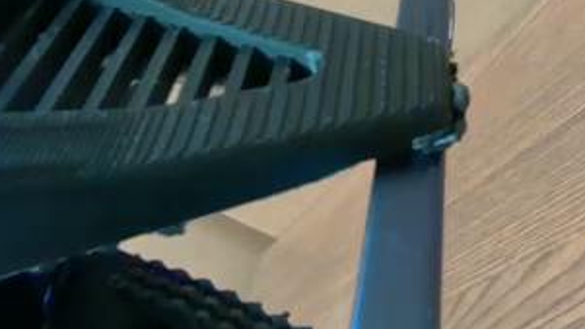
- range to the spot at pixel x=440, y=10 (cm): 8.5
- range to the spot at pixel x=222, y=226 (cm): 101.3
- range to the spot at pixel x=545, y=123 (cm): 41.4
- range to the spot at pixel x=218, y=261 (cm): 101.3
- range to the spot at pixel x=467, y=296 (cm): 41.8
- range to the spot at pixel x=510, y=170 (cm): 43.4
